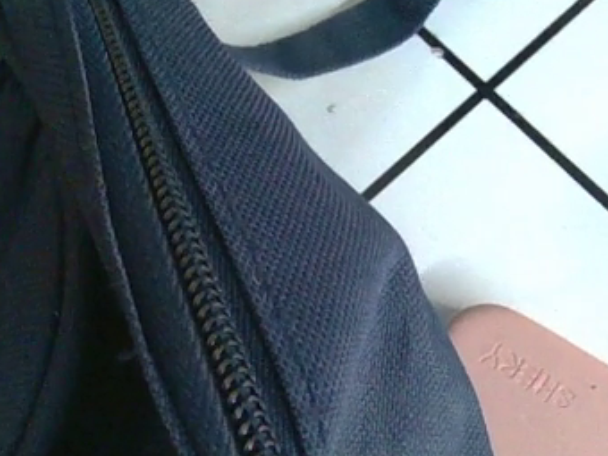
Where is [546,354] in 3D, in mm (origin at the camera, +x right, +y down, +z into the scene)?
(65, 34, 192)

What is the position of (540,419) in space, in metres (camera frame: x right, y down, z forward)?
(0.063, 0.051, 0.188)

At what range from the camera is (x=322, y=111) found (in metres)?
0.245

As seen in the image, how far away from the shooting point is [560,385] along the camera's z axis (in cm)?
19.0

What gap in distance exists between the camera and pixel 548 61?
243mm

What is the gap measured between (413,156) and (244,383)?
17.7cm

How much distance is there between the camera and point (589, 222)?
228 mm

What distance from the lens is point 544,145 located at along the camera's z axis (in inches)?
9.28

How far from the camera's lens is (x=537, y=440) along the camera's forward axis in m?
0.186

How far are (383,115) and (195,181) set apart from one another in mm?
169

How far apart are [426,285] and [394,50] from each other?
8.2 centimetres

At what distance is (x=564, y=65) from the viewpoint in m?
0.242

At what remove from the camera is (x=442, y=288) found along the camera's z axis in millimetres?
227

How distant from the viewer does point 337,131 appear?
243 mm

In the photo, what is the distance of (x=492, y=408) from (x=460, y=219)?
6.6 centimetres

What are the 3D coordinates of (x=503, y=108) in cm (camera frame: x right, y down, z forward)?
(6.6, -4.0, 24.0)
